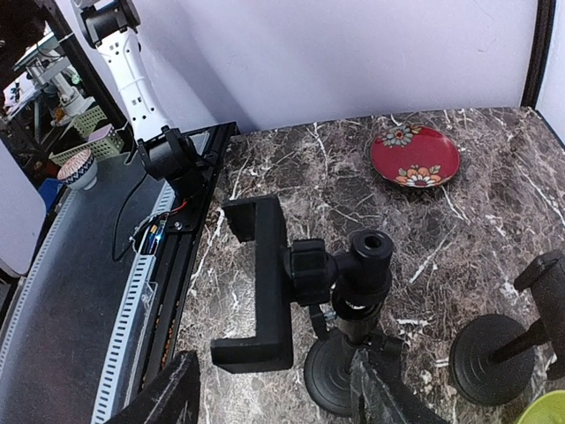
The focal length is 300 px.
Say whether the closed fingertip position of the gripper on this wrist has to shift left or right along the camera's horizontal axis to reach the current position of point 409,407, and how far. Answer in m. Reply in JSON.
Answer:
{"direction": "right", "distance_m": 0.032}

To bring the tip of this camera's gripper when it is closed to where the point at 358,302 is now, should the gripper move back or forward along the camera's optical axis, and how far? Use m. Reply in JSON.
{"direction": "forward", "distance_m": 0.036}

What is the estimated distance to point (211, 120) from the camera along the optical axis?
2.279 feet

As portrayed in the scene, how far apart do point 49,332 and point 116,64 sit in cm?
51.0

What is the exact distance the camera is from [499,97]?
532 mm

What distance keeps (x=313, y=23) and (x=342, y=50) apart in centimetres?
7.9

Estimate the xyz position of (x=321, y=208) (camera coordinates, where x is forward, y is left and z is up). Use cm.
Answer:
(47.0, -7.5, 0.8)

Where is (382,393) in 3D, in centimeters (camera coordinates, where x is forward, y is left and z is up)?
(6.5, -2.8, -4.6)

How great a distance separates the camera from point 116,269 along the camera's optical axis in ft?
1.648

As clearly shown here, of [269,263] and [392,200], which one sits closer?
[269,263]

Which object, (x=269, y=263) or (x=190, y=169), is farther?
(x=190, y=169)

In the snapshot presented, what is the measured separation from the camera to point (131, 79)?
410 mm

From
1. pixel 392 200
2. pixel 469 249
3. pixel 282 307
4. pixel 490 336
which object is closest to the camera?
pixel 282 307

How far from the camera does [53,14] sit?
0.450m

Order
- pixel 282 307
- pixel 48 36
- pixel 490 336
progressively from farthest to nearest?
pixel 48 36 → pixel 490 336 → pixel 282 307

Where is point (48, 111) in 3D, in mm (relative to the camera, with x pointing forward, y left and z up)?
(2794, 2693, 1211)

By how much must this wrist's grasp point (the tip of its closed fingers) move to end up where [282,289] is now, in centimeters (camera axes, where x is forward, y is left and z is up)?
(1.0, -0.2, 2.5)

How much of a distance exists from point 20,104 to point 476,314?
3.948m

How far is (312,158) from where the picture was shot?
546 millimetres

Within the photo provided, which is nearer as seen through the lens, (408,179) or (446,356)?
(446,356)

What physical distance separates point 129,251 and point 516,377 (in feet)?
2.063

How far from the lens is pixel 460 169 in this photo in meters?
0.441

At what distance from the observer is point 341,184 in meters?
0.490

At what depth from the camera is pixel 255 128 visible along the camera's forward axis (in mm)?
699

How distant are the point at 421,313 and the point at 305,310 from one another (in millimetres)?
148

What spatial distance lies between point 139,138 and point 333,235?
336mm

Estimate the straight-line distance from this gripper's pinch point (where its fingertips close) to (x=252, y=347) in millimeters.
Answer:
12
